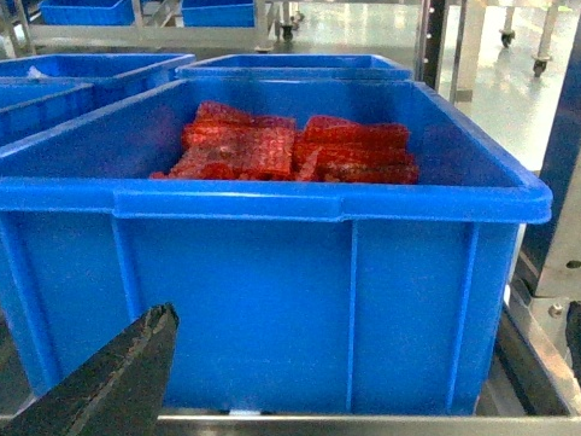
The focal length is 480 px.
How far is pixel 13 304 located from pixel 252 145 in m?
0.34

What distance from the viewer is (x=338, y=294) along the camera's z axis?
28.0 cm

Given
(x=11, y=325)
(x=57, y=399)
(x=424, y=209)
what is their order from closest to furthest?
1. (x=57, y=399)
2. (x=424, y=209)
3. (x=11, y=325)

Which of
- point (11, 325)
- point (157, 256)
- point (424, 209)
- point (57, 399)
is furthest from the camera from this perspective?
point (11, 325)

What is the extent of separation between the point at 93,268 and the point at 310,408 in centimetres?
16.4

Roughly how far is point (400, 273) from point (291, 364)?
94mm

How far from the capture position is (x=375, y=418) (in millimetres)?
296

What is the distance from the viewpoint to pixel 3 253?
29.5cm

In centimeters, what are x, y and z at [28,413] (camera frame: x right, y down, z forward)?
(-3.7, 2.8, 7.2)

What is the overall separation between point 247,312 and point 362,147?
0.37 meters

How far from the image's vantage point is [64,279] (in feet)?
0.97

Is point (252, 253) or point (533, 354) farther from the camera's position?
point (533, 354)

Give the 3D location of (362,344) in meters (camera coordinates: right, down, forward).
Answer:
(0.044, 0.078, 0.296)

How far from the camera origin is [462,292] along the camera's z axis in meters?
0.28

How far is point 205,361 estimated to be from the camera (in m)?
0.31

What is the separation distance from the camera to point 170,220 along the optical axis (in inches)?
10.59

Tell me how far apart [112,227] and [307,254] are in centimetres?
10.9

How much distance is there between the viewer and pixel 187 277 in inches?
11.25

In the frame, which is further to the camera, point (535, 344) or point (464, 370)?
point (535, 344)

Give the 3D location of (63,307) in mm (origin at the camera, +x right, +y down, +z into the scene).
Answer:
(-138, 54, 306)

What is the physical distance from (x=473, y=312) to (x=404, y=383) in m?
0.07

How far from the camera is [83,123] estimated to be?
0.42 m

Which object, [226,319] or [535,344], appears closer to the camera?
[226,319]
